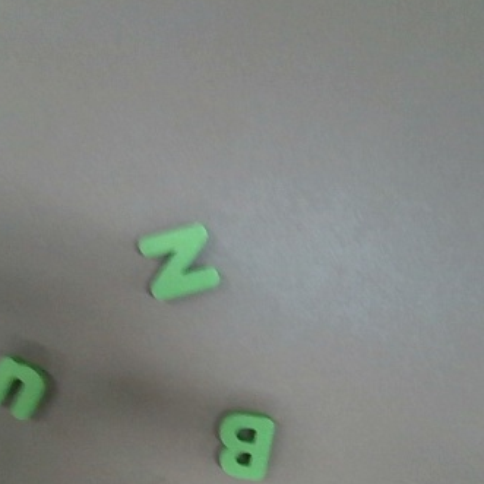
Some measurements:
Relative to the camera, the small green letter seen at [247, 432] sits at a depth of 27.2cm.
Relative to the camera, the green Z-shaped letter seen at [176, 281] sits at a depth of 25.8cm.
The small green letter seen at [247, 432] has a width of 2.4cm.
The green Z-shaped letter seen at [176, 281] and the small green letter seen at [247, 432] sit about 8.0cm from each other.
